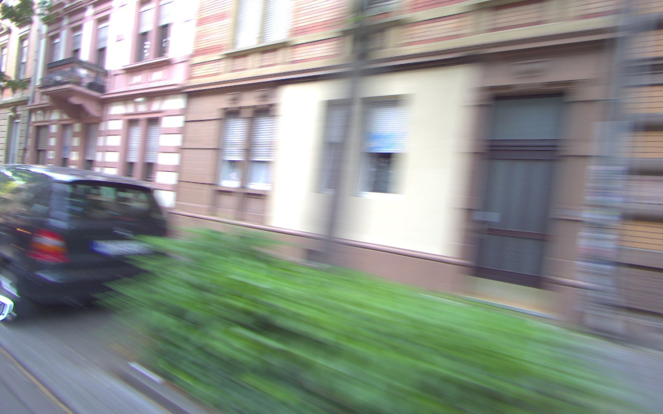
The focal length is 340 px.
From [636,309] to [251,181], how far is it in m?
7.60

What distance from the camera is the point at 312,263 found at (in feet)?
24.0

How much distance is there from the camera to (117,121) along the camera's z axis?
1141cm

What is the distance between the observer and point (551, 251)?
5.24 meters

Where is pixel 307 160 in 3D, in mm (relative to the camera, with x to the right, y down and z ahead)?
(-544, -1171, 7401)

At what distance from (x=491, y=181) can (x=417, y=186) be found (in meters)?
1.21

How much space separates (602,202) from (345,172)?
4114mm

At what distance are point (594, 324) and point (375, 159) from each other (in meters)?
4.41

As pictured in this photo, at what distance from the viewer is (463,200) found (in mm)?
5678

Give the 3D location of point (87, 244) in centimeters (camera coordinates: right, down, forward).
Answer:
(-248, 28, 345)

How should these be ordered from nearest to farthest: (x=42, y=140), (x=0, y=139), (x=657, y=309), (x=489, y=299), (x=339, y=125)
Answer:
(x=339, y=125)
(x=657, y=309)
(x=489, y=299)
(x=42, y=140)
(x=0, y=139)

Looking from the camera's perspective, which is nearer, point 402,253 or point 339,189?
point 339,189

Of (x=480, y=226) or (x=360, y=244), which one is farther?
(x=360, y=244)

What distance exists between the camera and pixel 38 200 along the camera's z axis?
3.40 m

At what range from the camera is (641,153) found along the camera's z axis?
4589 millimetres

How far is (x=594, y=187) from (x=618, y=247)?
2.79ft

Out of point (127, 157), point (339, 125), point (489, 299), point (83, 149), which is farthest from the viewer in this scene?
point (83, 149)

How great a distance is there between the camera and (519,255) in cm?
548

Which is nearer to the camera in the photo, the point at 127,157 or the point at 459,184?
the point at 459,184

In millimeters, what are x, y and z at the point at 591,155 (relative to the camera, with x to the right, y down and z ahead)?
(3667, -826, 4829)

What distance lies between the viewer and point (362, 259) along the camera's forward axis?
6.49 meters

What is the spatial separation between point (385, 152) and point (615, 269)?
156 inches

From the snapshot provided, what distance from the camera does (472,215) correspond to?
5.71 metres
